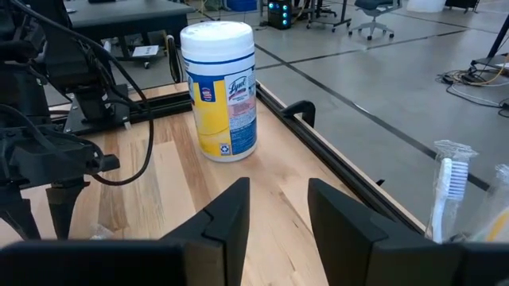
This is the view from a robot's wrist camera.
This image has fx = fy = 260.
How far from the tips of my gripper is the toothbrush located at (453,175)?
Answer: approx. 153 millimeters
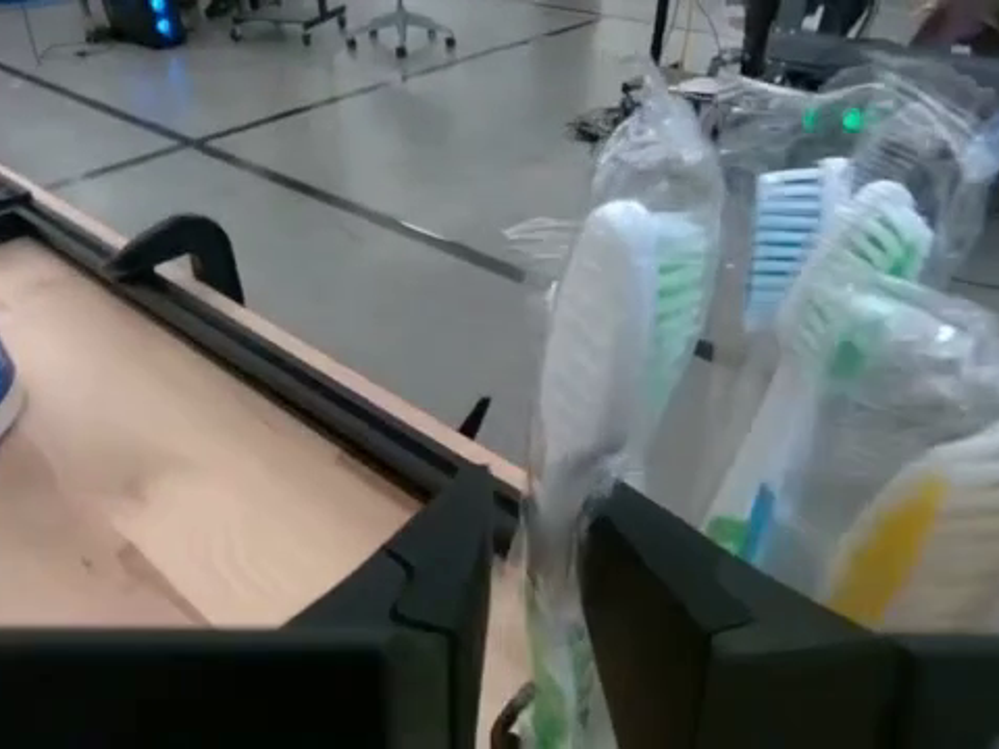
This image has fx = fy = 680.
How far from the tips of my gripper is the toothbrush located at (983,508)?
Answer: approx. 62 millimeters
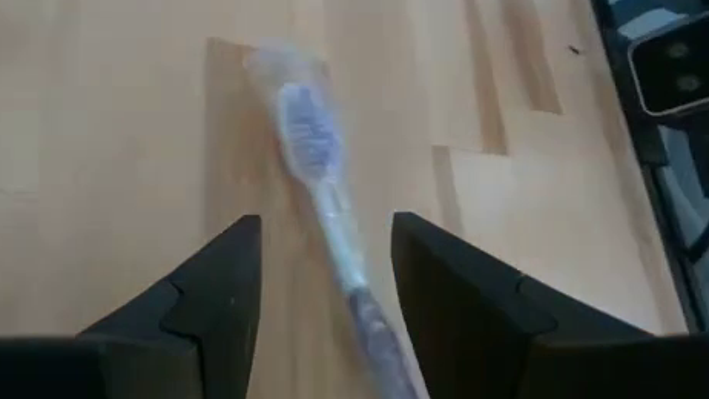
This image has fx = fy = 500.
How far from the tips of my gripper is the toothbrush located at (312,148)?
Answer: approx. 51 millimeters
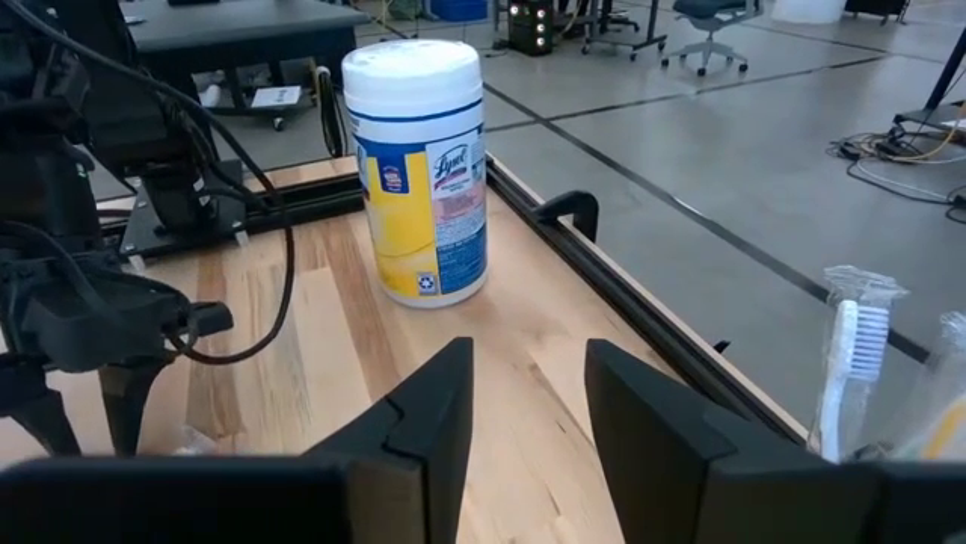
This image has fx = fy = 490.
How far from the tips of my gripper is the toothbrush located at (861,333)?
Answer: approx. 153 millimeters
